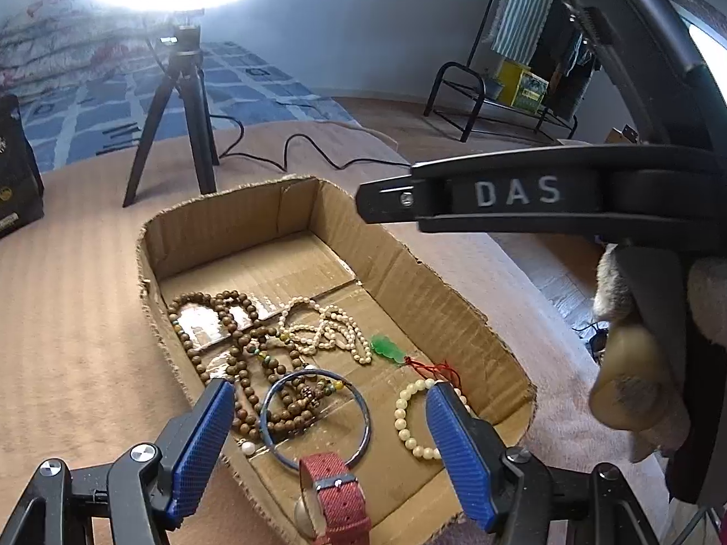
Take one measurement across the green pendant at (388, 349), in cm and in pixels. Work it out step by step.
True size ≈ 3.0 cm
Opposite edges: (370, 340), (405, 357)
Size in the image = √((405 − 370)² + (357 − 340)²) = 39 px
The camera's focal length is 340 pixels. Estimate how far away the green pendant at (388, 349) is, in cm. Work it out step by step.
Depth = focal length × true size ÷ size in the image = 340 × 3.0 ÷ 39 = 26.2 cm
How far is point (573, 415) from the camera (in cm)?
25.2
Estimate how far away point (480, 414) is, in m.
0.231
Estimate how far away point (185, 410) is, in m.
0.204
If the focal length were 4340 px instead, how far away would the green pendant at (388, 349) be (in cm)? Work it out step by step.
Depth = focal length × true size ÷ size in the image = 4340 × 3.0 ÷ 39 = 333.8 cm
